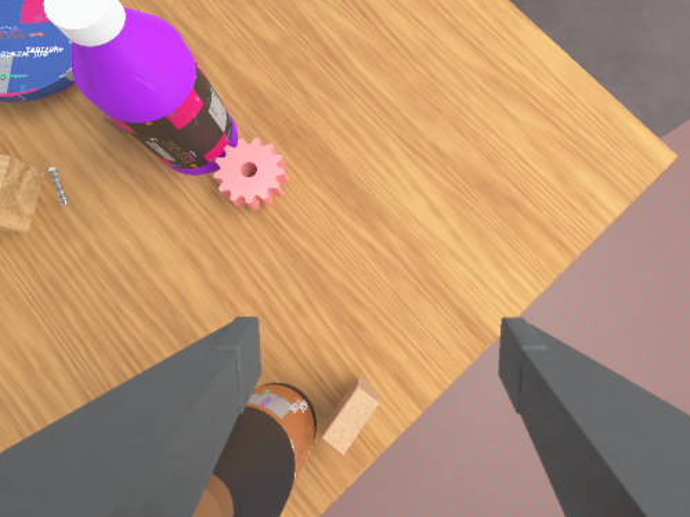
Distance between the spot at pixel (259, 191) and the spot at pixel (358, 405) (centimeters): 16.7 centimetres
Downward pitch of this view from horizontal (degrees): 81°
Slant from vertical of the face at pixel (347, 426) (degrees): 90°
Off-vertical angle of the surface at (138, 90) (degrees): 30°
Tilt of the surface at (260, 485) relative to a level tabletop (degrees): 64°
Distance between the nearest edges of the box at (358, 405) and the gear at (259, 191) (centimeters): 14.3 centimetres
